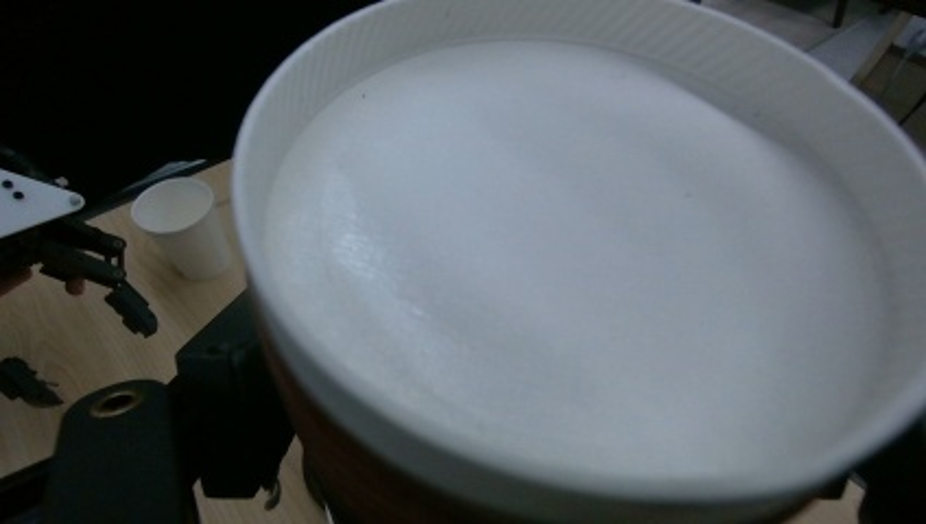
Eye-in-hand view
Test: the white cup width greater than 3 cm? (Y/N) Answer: Y
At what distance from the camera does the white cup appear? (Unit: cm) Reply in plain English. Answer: Around 49.3 cm.
